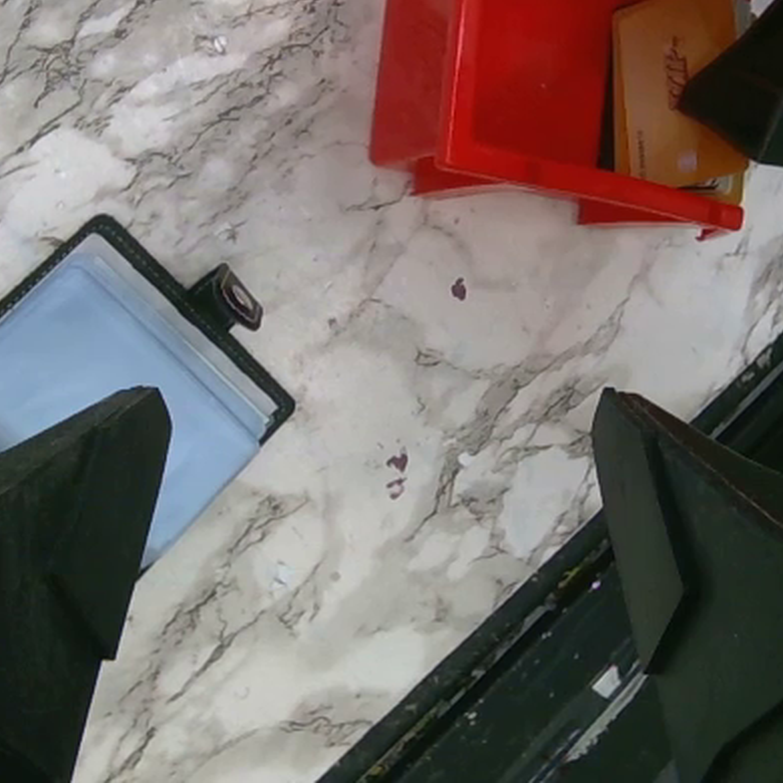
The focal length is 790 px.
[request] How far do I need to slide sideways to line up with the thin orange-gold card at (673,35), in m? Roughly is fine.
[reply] right by 0.12
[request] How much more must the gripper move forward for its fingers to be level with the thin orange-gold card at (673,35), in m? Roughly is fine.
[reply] 0.23
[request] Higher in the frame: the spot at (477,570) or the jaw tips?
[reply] the jaw tips
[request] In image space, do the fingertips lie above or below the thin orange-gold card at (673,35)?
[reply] below
